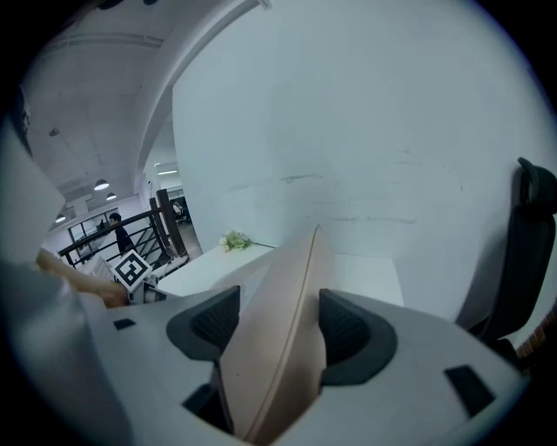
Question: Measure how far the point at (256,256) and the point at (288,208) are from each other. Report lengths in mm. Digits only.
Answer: 241

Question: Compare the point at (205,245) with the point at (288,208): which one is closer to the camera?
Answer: point at (288,208)

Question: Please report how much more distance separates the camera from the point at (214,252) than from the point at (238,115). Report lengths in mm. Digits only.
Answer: 149

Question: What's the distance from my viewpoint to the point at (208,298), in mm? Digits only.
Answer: 66

